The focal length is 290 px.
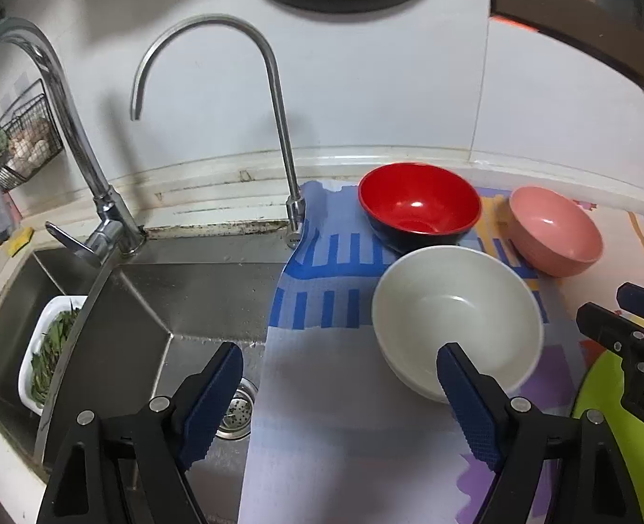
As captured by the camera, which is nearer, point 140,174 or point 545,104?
point 545,104

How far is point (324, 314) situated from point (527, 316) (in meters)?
0.168

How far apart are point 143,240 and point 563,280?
55.0 cm

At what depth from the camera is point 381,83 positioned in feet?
0.899

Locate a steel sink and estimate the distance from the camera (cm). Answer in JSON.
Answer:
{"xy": [154, 302], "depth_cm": 40.7}

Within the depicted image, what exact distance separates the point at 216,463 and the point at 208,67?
0.509 metres

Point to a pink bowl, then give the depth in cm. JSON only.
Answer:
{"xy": [554, 236], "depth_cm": 26.3}

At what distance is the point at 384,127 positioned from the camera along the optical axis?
1.029 feet

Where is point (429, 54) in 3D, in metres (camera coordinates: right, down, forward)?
(0.112, -0.226, 0.238)

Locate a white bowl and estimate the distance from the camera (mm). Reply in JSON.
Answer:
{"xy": [456, 316], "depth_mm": 217}

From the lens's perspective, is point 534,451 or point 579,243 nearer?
point 534,451

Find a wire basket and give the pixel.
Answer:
(22, 141)

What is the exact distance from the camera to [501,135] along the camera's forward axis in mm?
293

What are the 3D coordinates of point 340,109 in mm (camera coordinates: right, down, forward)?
(19, -177, 304)

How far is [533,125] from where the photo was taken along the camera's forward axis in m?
0.270

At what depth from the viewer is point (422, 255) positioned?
0.214 metres

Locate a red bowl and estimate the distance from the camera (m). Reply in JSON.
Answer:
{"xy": [418, 208], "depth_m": 0.298}

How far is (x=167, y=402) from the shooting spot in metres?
0.069

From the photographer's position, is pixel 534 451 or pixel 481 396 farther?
pixel 481 396

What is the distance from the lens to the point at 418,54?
0.788 ft

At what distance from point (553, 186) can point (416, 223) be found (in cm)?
24.7

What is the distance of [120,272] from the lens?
13.94 inches
